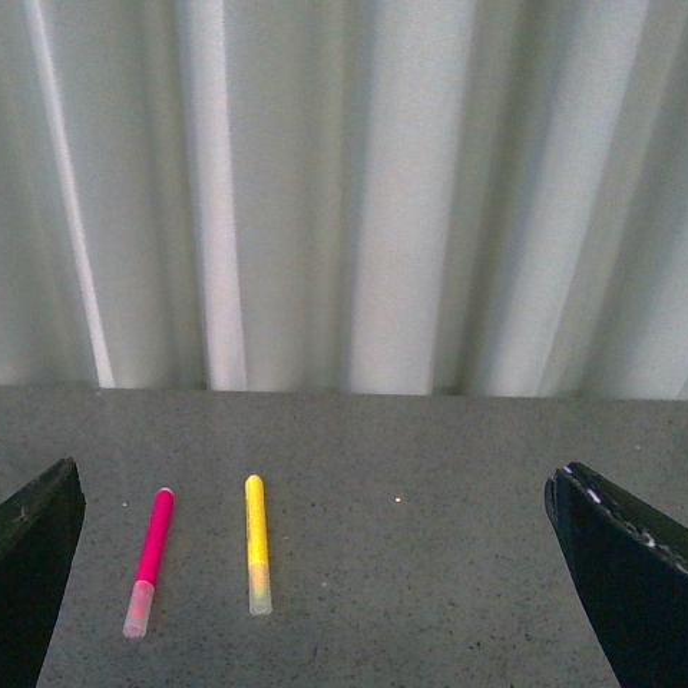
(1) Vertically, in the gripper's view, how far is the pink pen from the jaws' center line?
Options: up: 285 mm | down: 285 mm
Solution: down: 285 mm
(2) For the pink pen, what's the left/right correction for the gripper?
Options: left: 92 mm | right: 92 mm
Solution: left: 92 mm
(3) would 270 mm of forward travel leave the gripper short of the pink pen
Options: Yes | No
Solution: No
